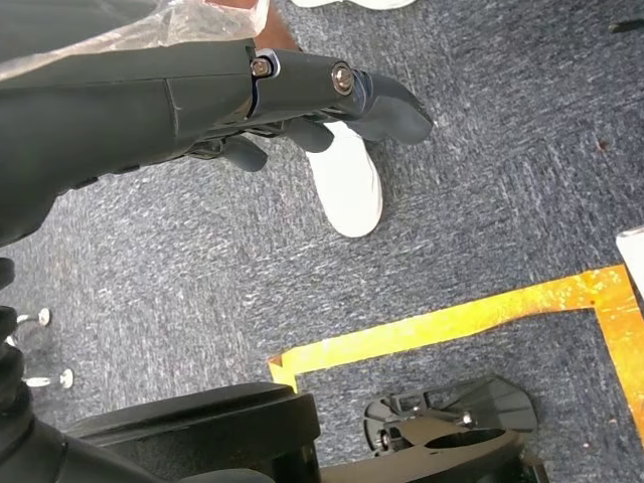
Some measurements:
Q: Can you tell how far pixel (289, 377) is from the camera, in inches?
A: Somewhere near 27.6 inches.
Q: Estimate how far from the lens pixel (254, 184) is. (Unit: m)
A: Looks like 0.805 meters.
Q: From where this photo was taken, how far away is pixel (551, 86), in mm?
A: 575 millimeters from the camera.
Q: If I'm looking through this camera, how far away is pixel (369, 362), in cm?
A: 63.6 centimeters or so.
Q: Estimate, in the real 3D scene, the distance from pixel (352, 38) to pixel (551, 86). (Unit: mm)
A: 333 millimeters
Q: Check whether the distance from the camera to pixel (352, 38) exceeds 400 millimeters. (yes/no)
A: Yes
